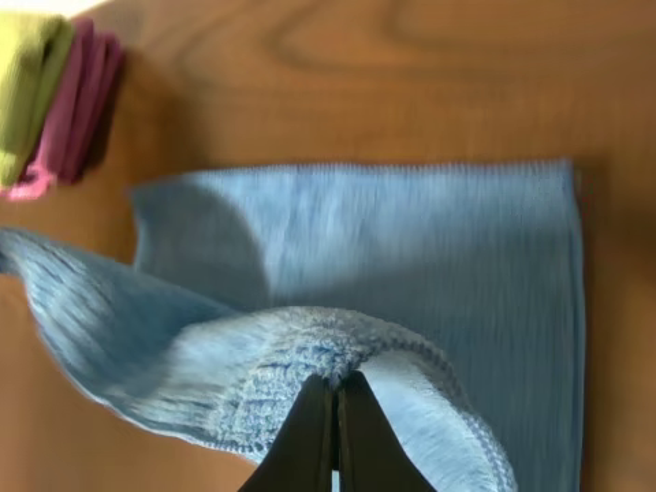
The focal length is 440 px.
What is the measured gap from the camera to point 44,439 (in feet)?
1.20

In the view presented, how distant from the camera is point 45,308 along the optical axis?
22.7cm

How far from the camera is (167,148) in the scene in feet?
1.14

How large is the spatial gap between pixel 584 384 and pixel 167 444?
0.776 ft

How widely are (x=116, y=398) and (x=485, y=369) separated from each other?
0.556 feet

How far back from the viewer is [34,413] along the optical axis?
383 mm

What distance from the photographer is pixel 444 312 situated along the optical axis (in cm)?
19.0

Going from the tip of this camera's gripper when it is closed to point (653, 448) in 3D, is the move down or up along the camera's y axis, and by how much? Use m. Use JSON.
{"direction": "down", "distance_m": 0.031}

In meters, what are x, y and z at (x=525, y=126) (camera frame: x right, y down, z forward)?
(0.084, -0.051, 0.186)

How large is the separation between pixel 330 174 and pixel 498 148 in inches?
3.51

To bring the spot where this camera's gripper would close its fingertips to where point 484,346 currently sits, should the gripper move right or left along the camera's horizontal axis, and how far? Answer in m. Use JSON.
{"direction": "right", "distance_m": 0.063}

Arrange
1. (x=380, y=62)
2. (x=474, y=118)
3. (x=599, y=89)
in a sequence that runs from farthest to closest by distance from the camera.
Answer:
1. (x=380, y=62)
2. (x=474, y=118)
3. (x=599, y=89)

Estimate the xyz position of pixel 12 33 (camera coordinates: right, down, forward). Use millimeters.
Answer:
(-264, -179, 369)

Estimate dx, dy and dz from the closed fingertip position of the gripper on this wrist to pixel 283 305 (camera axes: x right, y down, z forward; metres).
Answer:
(-0.024, -0.002, 0.148)

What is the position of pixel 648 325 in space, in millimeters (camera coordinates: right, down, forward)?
(108, 27, 148)

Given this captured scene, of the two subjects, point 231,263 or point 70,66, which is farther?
point 70,66

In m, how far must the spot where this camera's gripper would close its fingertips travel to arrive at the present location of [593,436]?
0.11

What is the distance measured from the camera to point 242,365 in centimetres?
19.3

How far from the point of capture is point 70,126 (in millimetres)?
398

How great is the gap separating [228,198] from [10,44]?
25.6 cm

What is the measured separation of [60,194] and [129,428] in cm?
26.5

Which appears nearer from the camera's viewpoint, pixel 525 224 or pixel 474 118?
pixel 525 224

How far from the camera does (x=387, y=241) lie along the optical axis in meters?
0.21

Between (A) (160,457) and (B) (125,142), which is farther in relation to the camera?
(B) (125,142)

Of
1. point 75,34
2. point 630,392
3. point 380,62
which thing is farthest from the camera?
point 75,34

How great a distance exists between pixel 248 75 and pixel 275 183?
0.09m

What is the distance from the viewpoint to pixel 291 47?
11.21 inches
